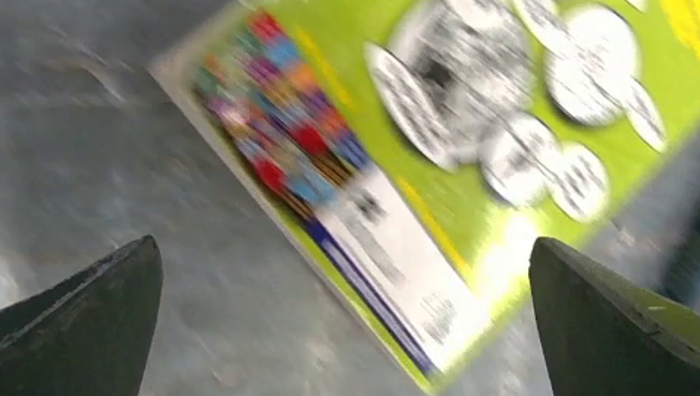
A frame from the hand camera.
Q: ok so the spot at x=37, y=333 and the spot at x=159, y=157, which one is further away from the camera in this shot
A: The spot at x=159, y=157
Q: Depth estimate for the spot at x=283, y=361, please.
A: About 8.2 inches
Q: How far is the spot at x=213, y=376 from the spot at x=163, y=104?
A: About 3.4 inches
